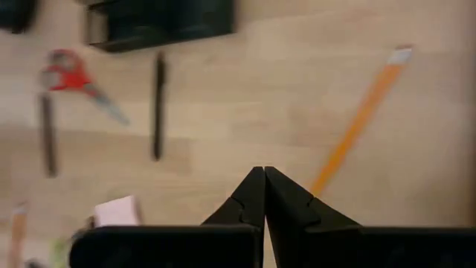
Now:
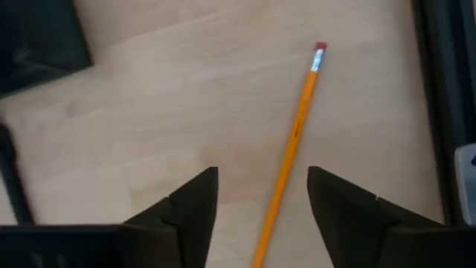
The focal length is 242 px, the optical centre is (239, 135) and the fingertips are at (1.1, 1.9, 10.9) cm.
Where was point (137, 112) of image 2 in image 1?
[253, 70]
